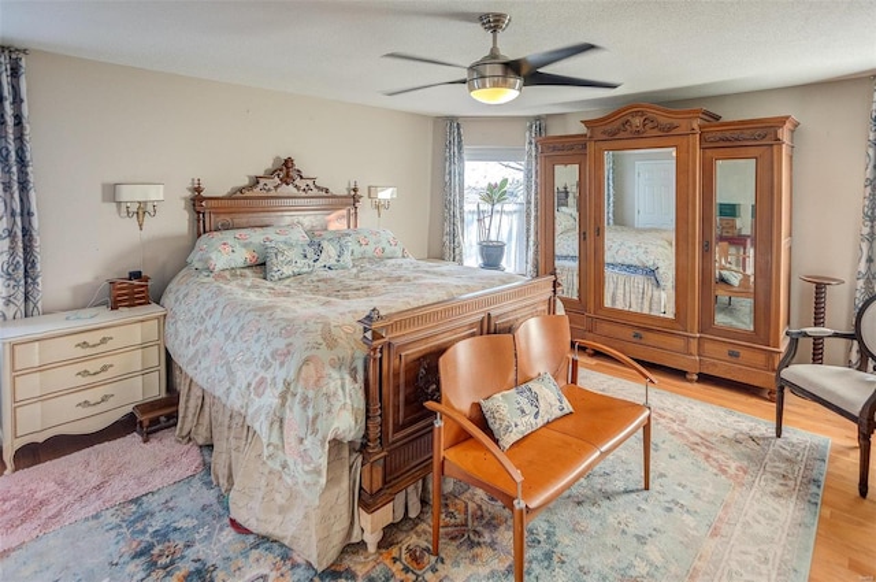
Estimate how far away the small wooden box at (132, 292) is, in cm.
343.8
